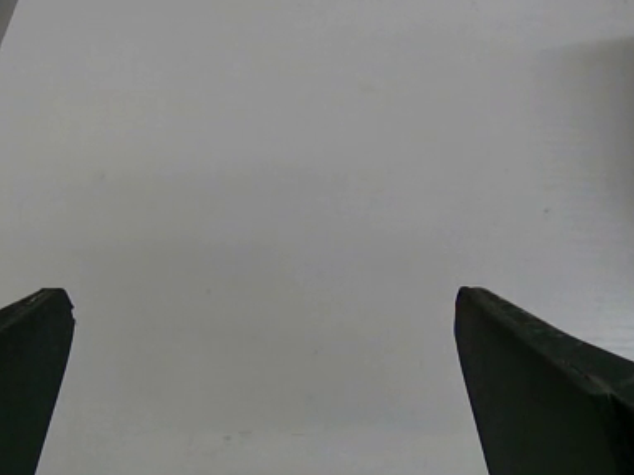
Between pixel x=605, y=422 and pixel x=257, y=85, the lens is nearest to pixel x=605, y=422.
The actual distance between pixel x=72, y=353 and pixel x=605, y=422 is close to 0.285 m.
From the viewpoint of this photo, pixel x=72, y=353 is 0.318 m away.
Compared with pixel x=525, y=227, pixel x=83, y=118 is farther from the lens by 0.075 m.
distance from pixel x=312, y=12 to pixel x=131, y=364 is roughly 0.226 m
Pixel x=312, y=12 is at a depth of 0.383 m.
